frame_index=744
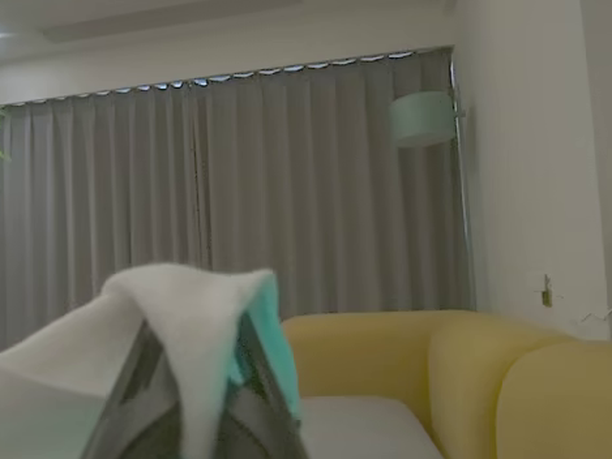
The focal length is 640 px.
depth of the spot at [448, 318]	2.65 meters
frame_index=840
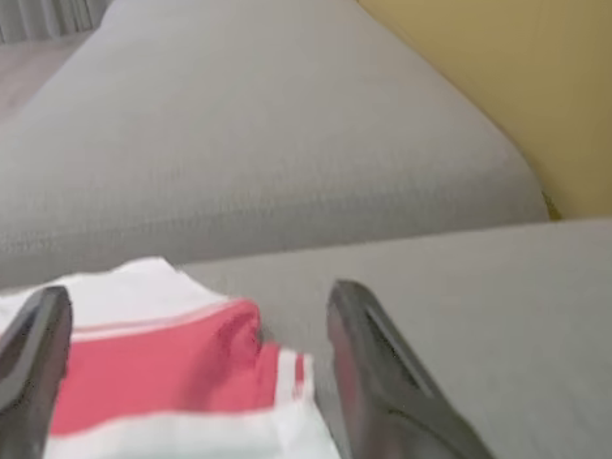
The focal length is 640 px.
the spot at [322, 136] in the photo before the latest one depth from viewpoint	3.67 meters
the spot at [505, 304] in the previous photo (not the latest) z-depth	2.75 meters
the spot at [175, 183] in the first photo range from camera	3.70 meters
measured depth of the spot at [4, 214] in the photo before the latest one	3.78 meters
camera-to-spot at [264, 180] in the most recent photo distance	0.53 meters
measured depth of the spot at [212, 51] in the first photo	3.73 meters
